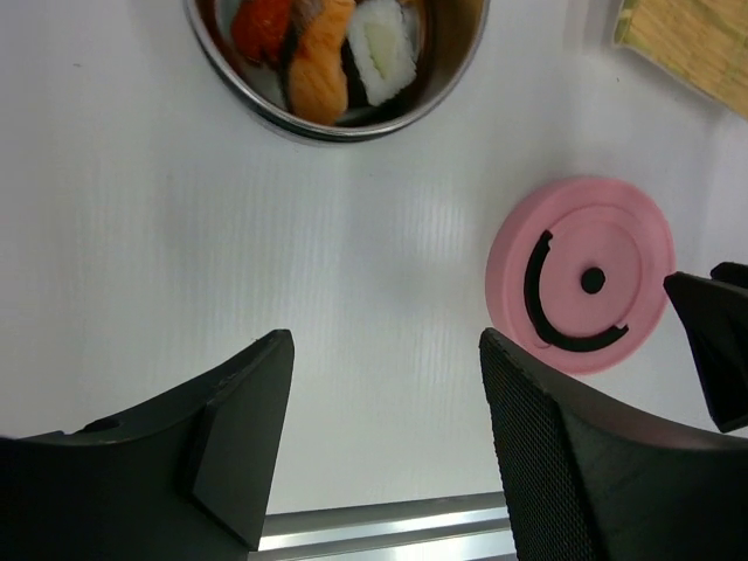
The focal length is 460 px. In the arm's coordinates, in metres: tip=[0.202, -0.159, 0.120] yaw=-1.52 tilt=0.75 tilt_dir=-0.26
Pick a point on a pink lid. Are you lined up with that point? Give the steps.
Pink lid: at (582, 256)
Going straight down, the gripper lands at: (330, 285)
Gap right in the image ≈ 0.148 m
Gap up in the image ≈ 0.014 m
Image right, in the arm's axes = (cos(yaw), sin(yaw)) = (cos(-1.52), sin(-1.52)) = (0.051, -0.999)
Image up, in the arm's axes = (-sin(yaw), cos(yaw)) = (0.999, 0.051)
Move = gap right × image right + gap up × image up = 0.148 × (0.051, -0.999) + 0.014 × (0.999, 0.051) = (0.022, -0.147) m
Target = tip + move = (0.202, -0.159) + (0.022, -0.147) = (0.224, -0.306) m
Length of the move = √(0.022² + (-0.147)²) = 0.149 m
Lined up (within 0.02 m)? 0.149 ≥ 0.02, so no
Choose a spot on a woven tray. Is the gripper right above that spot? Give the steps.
Woven tray: at (694, 37)
Going straight down, the gripper lands at: (330, 285)
Gap right in the image ≈ 0.205 m
Gap up in the image ≈ 0.138 m
Image right, in the arm's axes = (cos(yaw), sin(yaw)) = (cos(-1.52), sin(-1.52)) = (0.051, -0.999)
Image up, in the arm's axes = (-sin(yaw), cos(yaw)) = (0.999, 0.051)
Move = gap right × image right + gap up × image up = 0.205 × (0.051, -0.999) + 0.138 × (0.999, 0.051) = (0.148, -0.198) m
Target = tip + move = (0.202, -0.159) + (0.148, -0.198) = (0.350, -0.357) m
Length of the move = √(0.148² + (-0.198)²) = 0.247 m
Lined up (within 0.02 m)? 0.247 ≥ 0.02, so no
